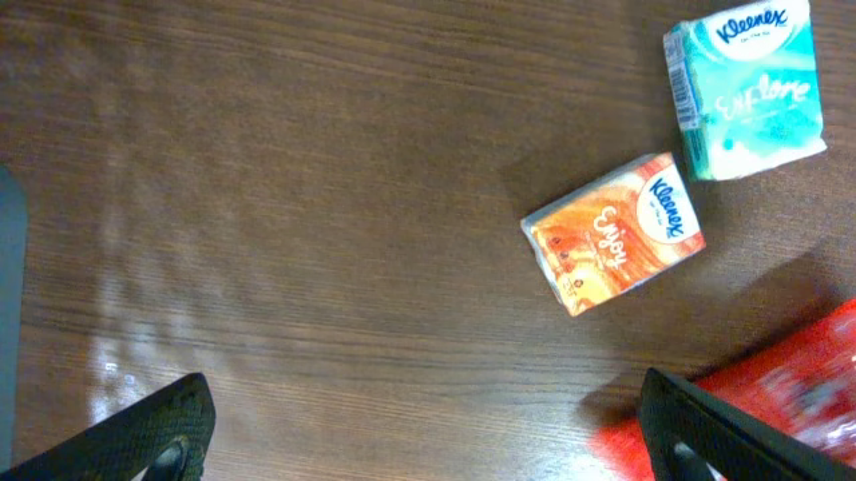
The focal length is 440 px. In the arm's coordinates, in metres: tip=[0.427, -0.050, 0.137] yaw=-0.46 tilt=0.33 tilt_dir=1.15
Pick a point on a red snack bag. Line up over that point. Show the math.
Red snack bag: pixel (792, 385)
Going straight down, the gripper lands at: (430, 269)
Offset right in the picture ≈ 0.197 m
Offset up in the picture ≈ -0.059 m
Picture right, in the arm's axes = (cos(yaw), sin(yaw)) = (cos(-0.46), sin(-0.46)) = (0.896, -0.444)
Picture up, in the arm's axes = (-sin(yaw), cos(yaw)) = (0.444, 0.896)
Move = offset right × picture right + offset up × picture up = 0.197 × (0.896, -0.444) + (-0.059) × (0.444, 0.896) = (0.150, -0.140) m
Target = tip + move = (0.427, -0.050) + (0.150, -0.140) = (0.577, -0.190) m
Distance to move = √(0.150² + (-0.140)²) = 0.205 m
Already lined up (within 0.02 m)? 0.205 ≥ 0.02, so no
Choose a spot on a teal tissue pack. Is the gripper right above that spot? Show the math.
Teal tissue pack: pixel (741, 62)
Going straight down, the gripper lands at: (430, 269)
Offset right in the picture ≈ 0.140 m
Offset up in the picture ≈ 0.103 m
Picture right, in the arm's axes = (cos(yaw), sin(yaw)) = (cos(-0.46), sin(-0.46)) = (0.896, -0.444)
Picture up, in the arm's axes = (-sin(yaw), cos(yaw)) = (0.444, 0.896)
Move = offset right × picture right + offset up × picture up = 0.140 × (0.896, -0.444) + 0.103 × (0.444, 0.896) = (0.171, 0.030) m
Target = tip + move = (0.427, -0.050) + (0.171, 0.030) = (0.598, -0.020) m
Distance to move = √(0.171² + 0.030²) = 0.174 m
Lined up (within 0.02 m)? 0.174 ≥ 0.02, so no
